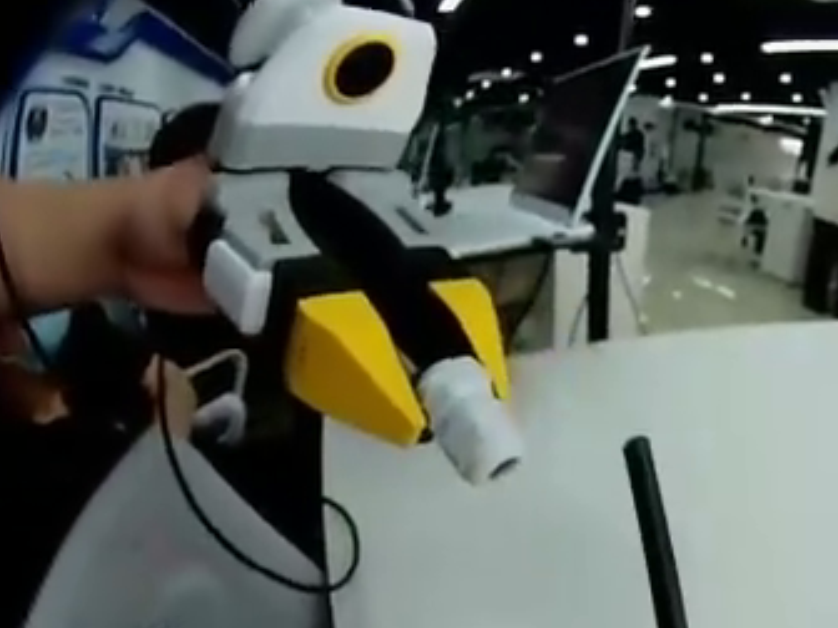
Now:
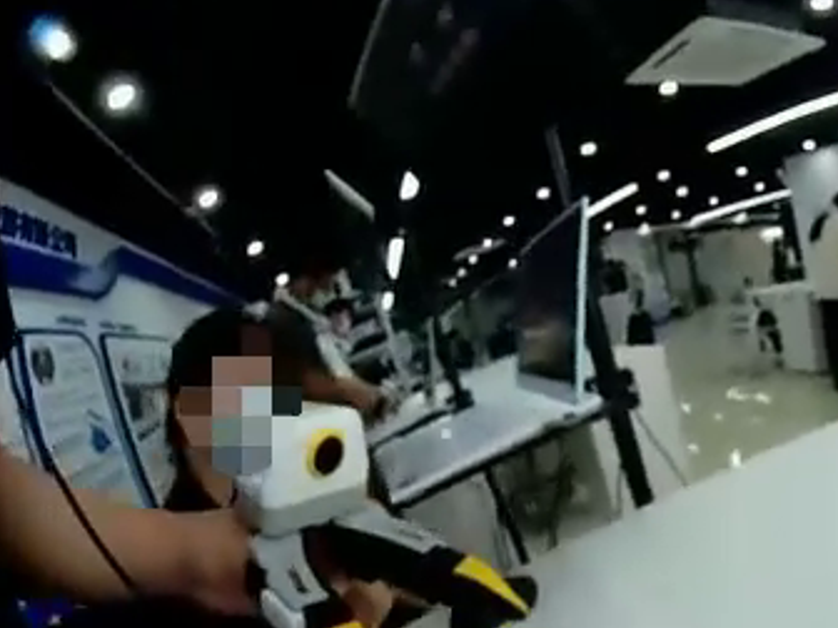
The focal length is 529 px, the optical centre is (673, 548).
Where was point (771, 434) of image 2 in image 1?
[727, 326]
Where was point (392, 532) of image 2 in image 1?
moved
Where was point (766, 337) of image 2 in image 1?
[751, 235]
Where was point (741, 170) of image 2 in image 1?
[786, 78]
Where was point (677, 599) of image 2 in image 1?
[618, 428]
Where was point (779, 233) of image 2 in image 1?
[799, 145]
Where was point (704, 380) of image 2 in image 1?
[674, 257]
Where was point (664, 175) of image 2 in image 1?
[707, 58]
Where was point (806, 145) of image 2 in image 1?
out of view
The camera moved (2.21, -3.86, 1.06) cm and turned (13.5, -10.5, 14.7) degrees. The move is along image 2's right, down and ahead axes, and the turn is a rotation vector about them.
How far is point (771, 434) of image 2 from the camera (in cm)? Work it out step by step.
Match in image 1: (727, 326)
Lens distortion: too large to triangulate
Depth by eye ≈ 307.3 cm
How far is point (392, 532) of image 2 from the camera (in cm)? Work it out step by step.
Match in image 1: it moved, so can't triangulate
Depth by eye ≈ 27.7 cm
